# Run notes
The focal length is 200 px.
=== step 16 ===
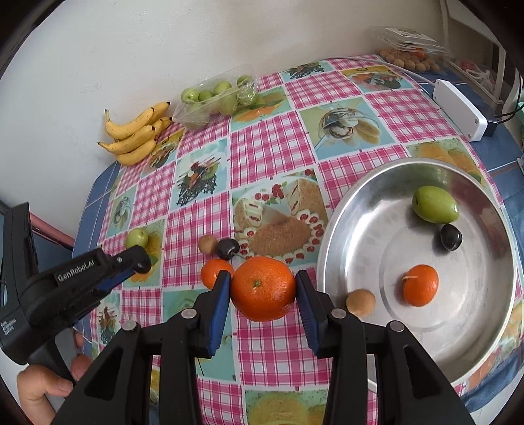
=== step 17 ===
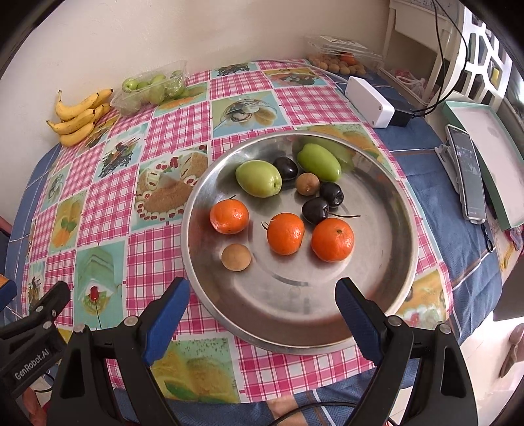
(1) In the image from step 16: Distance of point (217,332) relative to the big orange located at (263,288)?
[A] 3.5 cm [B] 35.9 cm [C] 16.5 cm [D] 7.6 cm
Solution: [A] 3.5 cm
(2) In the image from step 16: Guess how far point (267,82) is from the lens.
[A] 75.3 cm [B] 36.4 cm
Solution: [B] 36.4 cm
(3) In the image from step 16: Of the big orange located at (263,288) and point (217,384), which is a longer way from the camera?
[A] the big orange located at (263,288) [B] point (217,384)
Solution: [B] point (217,384)
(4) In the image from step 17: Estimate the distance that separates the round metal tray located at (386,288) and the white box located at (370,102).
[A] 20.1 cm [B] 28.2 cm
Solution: [B] 28.2 cm
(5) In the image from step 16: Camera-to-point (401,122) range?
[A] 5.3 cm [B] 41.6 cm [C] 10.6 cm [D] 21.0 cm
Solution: [D] 21.0 cm
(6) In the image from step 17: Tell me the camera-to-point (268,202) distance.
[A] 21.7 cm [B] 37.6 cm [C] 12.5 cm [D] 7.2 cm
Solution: [A] 21.7 cm
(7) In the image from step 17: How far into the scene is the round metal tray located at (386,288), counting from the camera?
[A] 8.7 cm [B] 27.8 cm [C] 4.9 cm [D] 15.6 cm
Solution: [D] 15.6 cm
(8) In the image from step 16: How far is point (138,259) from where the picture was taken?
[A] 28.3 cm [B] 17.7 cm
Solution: [B] 17.7 cm
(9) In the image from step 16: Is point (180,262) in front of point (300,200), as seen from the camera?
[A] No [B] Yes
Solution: [A] No
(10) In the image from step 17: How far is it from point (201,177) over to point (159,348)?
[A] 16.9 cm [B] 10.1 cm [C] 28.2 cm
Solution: [A] 16.9 cm
